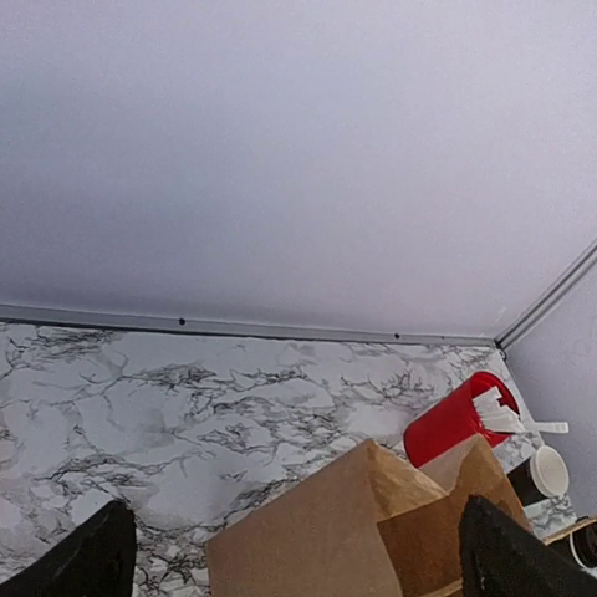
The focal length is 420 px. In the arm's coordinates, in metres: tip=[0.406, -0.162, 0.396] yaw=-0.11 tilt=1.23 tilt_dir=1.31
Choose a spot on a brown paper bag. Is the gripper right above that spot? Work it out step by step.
Brown paper bag: at (366, 527)
Going straight down, the gripper lands: below the image
Error right in the image ≈ 0.076 m
Error up in the image ≈ 0.025 m
Image right, in the arm's axes = (cos(yaw), sin(yaw)) = (cos(-0.11), sin(-0.11)) = (0.994, -0.110)
Image up, in the arm's axes = (-sin(yaw), cos(yaw)) = (0.110, 0.994)
Move = error right × image right + error up × image up = 0.076 × (0.994, -0.110) + 0.025 × (0.110, 0.994) = (0.078, 0.016) m
Goal = tip + move = (0.406, -0.162) + (0.078, 0.016) = (0.484, -0.146) m
Distance to move = √(0.078² + 0.016²) = 0.080 m
Lined up (within 0.02 m)? 0.080 ≥ 0.02, so no
